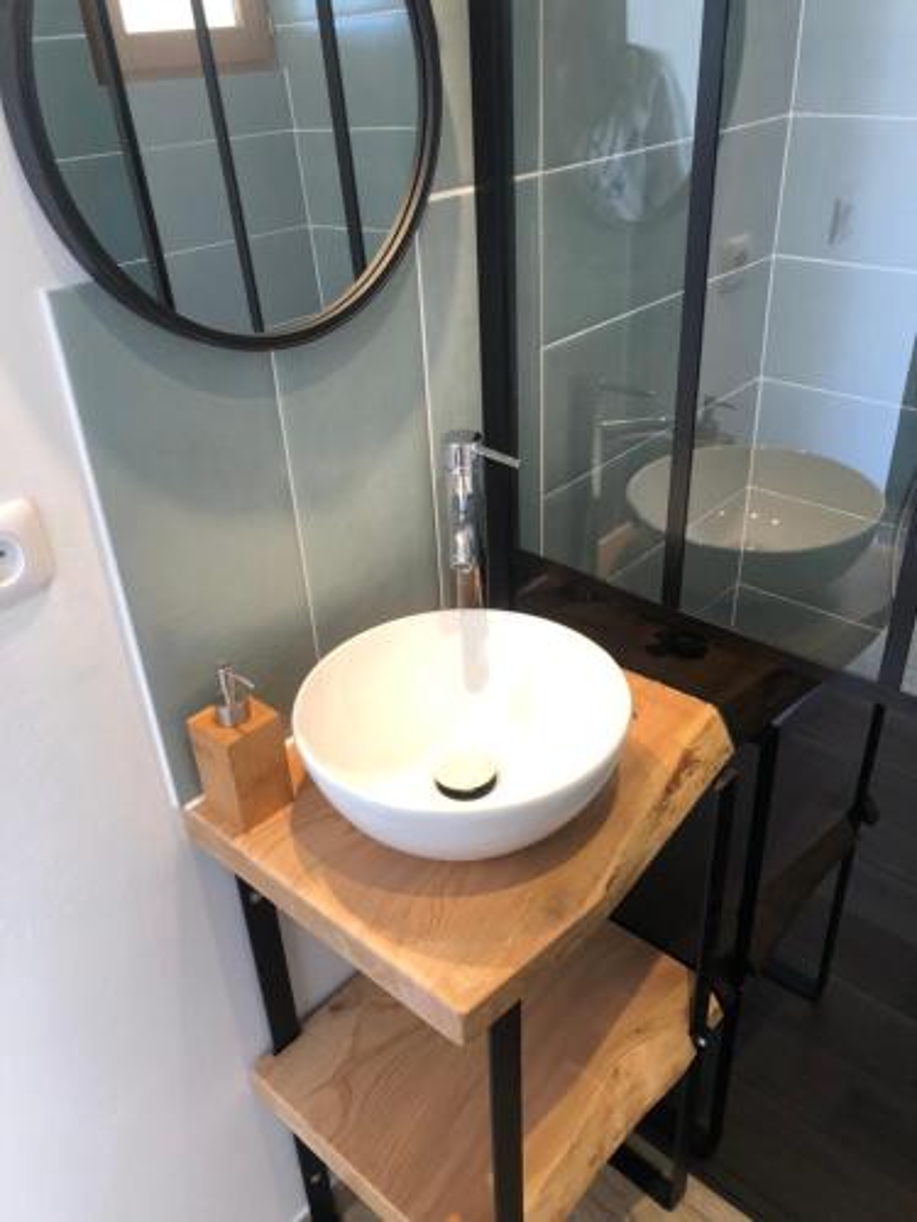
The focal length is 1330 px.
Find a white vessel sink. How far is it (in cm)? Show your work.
Location: (463, 729)
Edges: (297, 741), (629, 719)
Span in the image = √((629 − 297)² + (741 − 719)²) = 333 px
Physical span ≈ 33.5 cm
Distance = focal length × physical span ÷ span in the image = 1330 × 33.5 ÷ 333 = 133.8 cm
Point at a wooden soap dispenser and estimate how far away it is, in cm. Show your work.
Location: (240, 756)
Edges: (228, 665), (250, 827)
Span in the image = √((250 − 228)² + (827 − 665)²) = 163 px
Physical span ≈ 15.3 cm
Distance = focal length × physical span ÷ span in the image = 1330 × 15.3 ÷ 163 = 124.8 cm
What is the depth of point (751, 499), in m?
1.508
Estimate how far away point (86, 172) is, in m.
1.073
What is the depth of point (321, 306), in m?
1.277
